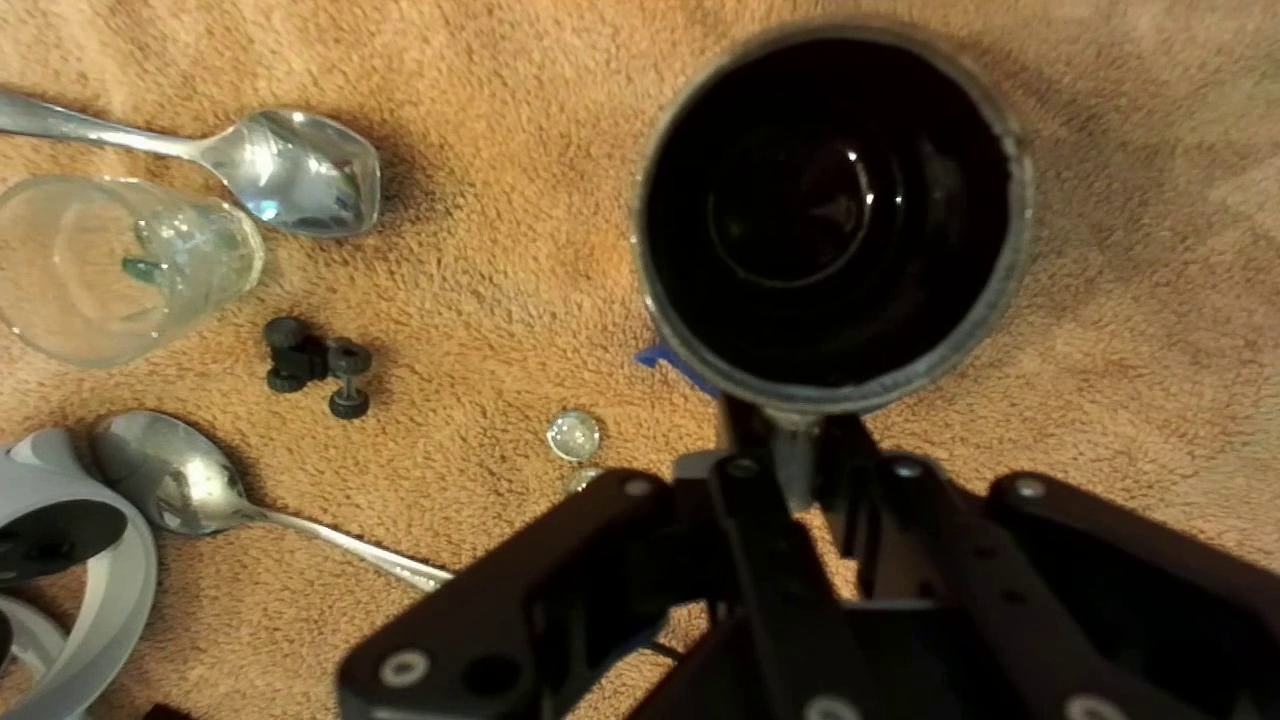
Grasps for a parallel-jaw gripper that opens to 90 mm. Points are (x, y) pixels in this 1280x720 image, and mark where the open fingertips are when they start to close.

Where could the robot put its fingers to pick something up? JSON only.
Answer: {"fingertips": [[340, 423], [376, 325]]}

